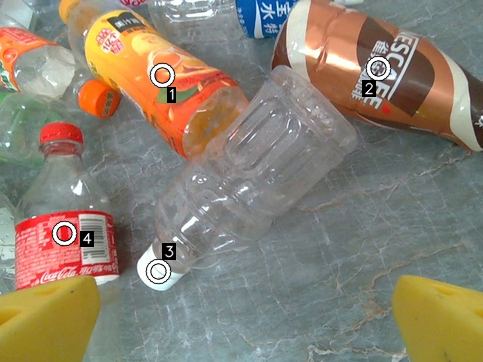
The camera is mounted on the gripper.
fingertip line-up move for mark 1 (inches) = left by 2.1 / up by 1.9
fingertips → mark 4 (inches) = 5.8
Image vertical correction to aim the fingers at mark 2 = up
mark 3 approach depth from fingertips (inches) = 3.0
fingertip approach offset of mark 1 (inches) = 5.2
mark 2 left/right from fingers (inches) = right by 2.9
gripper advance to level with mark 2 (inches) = 4.0
